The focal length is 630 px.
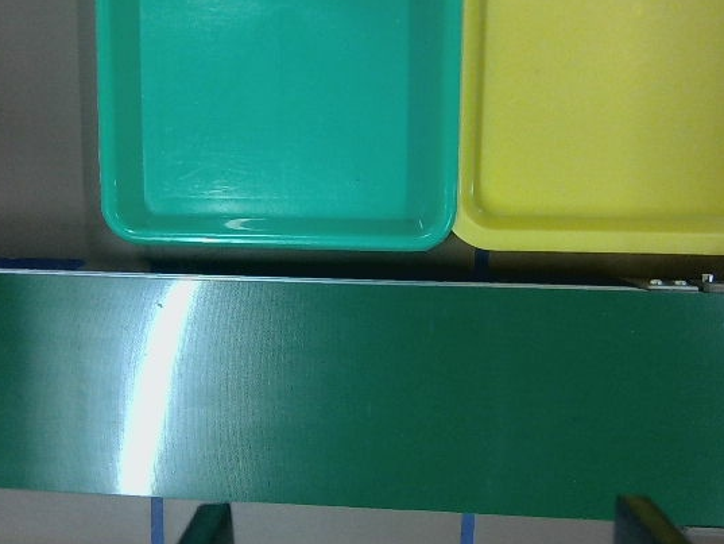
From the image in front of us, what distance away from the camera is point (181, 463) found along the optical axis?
0.42 m

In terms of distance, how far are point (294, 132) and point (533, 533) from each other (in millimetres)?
351

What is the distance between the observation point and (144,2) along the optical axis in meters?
0.46

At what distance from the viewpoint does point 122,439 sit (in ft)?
1.38

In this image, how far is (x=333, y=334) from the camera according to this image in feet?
1.31

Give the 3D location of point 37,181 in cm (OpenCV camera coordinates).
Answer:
(-24.4, -6.8, 47.7)

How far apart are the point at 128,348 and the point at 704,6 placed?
450mm

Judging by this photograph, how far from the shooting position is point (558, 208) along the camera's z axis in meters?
0.45

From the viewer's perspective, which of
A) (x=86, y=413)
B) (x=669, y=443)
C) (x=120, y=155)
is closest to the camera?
(x=669, y=443)

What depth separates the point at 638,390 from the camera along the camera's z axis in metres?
0.39

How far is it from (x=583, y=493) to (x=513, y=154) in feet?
0.77

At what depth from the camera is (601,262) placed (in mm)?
450

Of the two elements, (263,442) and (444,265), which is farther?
(444,265)

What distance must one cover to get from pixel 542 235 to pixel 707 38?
0.580ft

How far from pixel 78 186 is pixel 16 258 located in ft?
0.25

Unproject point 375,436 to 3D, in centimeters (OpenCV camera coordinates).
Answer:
(0.9, 10.7, 40.5)

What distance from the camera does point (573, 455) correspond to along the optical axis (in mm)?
395

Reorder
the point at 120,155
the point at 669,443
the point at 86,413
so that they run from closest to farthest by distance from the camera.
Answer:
the point at 669,443
the point at 86,413
the point at 120,155

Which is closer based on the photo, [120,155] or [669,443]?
[669,443]

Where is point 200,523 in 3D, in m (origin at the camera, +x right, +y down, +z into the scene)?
(-0.034, 0.053, 0.133)

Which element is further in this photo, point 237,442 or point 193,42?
point 193,42

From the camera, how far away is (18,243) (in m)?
0.48

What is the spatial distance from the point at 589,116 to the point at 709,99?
0.269ft
